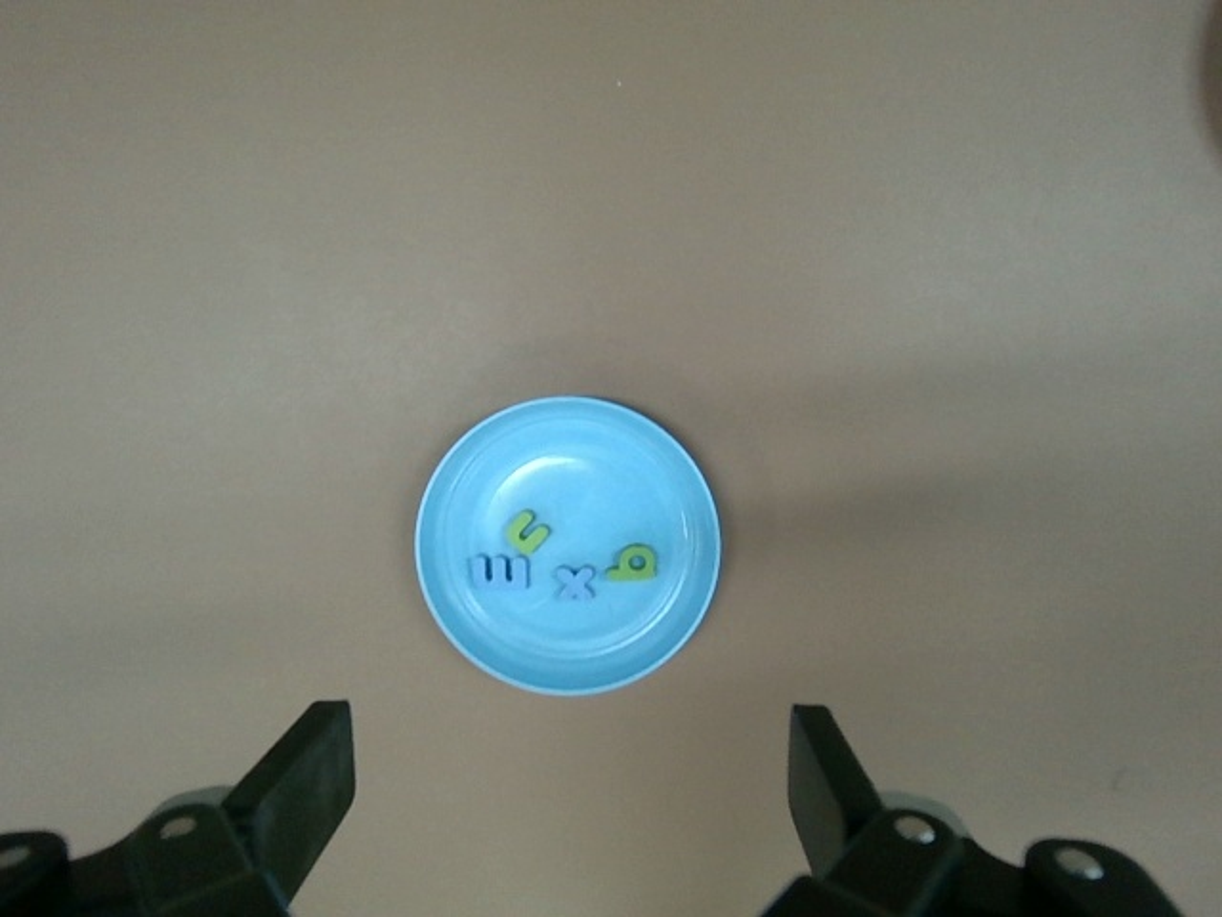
* **true width of the blue plate at x=568, y=547:** 7.9 inches
